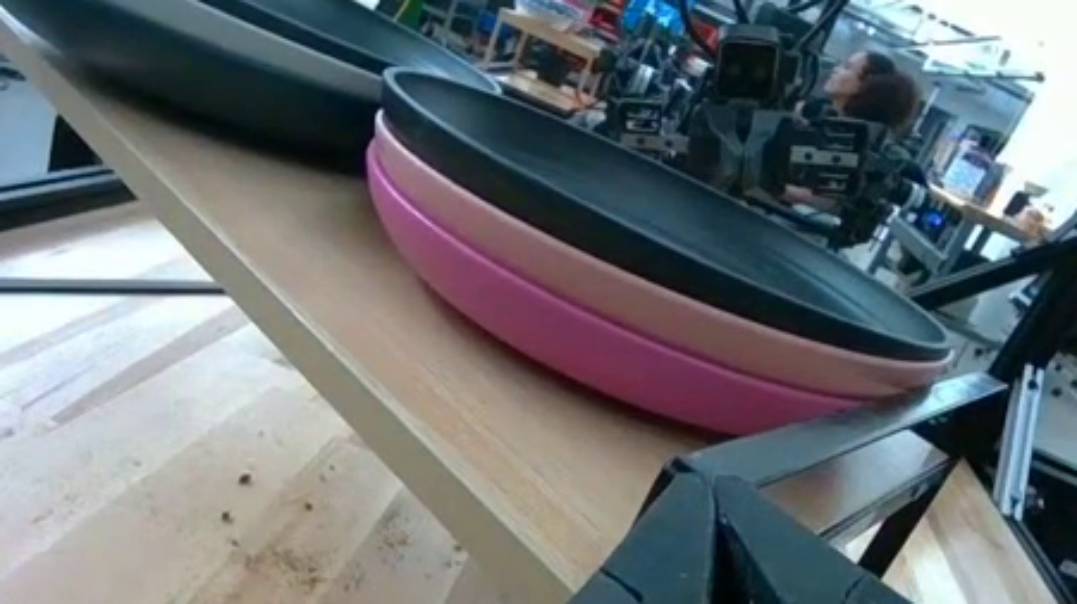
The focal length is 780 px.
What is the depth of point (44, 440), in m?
0.322
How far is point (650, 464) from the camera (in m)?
0.193
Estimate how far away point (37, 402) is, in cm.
34.0
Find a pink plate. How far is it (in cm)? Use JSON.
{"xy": [741, 344], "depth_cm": 19.1}
